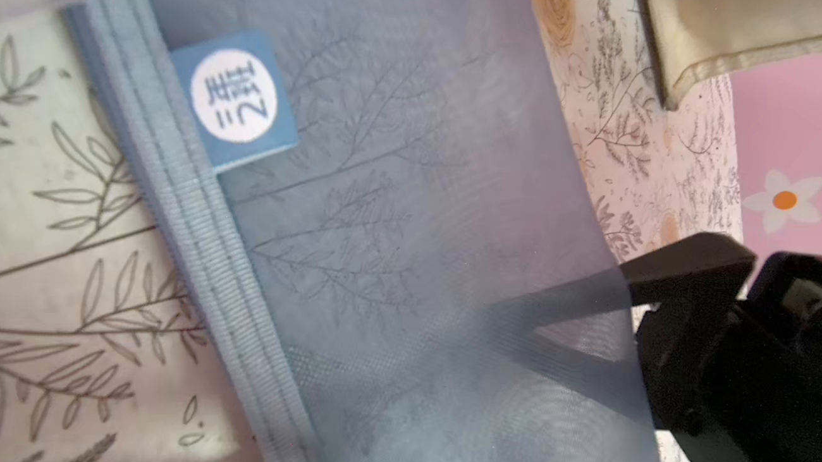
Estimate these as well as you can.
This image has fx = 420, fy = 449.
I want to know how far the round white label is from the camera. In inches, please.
~3.4in
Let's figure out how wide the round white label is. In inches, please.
~0.7in
